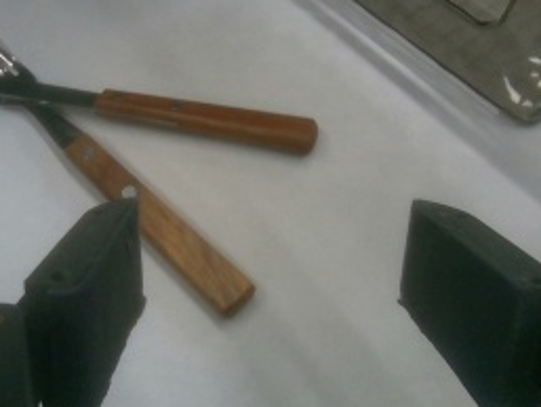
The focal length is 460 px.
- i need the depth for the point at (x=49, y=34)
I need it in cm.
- Depth: 23.0 centimeters.
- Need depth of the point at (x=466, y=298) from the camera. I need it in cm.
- I'd say 8.1 centimeters.
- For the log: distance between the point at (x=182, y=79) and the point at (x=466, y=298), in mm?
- That's roughly 174 millimeters.
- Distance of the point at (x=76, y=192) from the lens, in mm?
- About 186 millimeters from the camera.
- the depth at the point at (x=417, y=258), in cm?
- Maybe 9.6 centimeters.
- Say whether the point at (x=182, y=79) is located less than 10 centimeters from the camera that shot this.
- Nope
